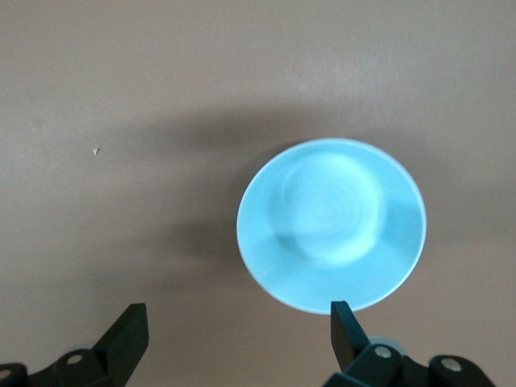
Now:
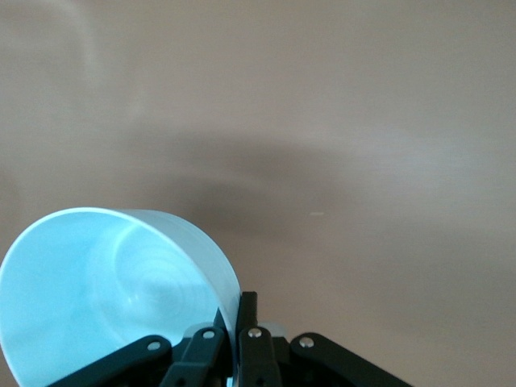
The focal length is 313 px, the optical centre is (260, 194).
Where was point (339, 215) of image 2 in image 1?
[118, 144]
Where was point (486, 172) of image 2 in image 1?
[259, 14]
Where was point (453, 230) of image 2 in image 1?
[251, 109]
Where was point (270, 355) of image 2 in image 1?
on the gripper
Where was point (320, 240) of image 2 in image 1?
[112, 184]
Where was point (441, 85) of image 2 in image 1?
out of view
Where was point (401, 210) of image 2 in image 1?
[183, 108]
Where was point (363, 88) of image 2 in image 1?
out of view
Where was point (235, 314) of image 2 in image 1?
on the gripper
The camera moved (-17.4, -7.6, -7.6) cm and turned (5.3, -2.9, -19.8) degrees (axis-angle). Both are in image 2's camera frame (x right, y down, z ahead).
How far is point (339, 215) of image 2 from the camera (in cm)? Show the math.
Match in image 1: (118, 144)
Lens distortion: small
Corrected for the turn = (118, 144) rotated by (-5.3, 2.9, 19.8) degrees = (158, 133)
Shift in x = 158 − 339 = -181 px
Pixels from centre = 158 − 260 = -102 px
Depth = (focal length × move right − pixels from centre × move ahead) / shift = (313 × (-17.4) − (-102) × (-7.6)) / (-181) = (-5446.2 − 775.2) / (-181) = -6221.4 / (-181) = 34.4 cm
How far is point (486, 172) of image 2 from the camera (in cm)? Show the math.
Match in image 1: (259, 14)
Lens distortion: small
Corrected for the turn = (259, 14) rotated by (-5.3, 2.9, 19.8) degrees = (328, 62)
Shift in x = 328 − 486 = -158 px
Pixels from centre = 328 − 260 = 68 px
Depth = (focal length × move right − pixels from centre × move ahead) / shift = (313 × (-17.4) − 68 × (-7.6)) / (-158) = (-5446.2 − (-516.8)) / (-158) = -4929.4 / (-158) = 31.2 cm
